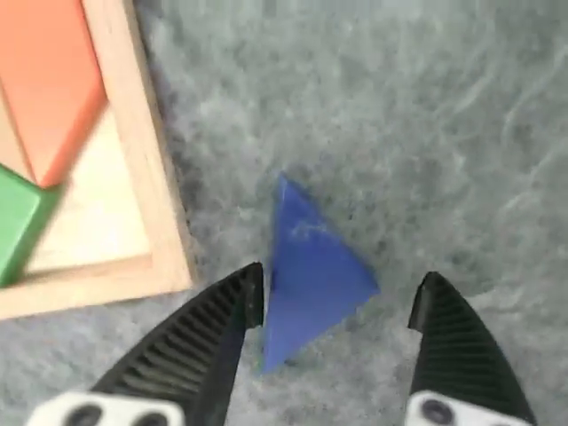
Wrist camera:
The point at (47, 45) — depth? 10.5cm
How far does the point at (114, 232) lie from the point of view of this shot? 12.3cm
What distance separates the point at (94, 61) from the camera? 10.6cm
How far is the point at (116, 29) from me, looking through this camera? 10.4cm
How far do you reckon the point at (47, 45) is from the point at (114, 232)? 5.4cm
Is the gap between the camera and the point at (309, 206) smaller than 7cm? no
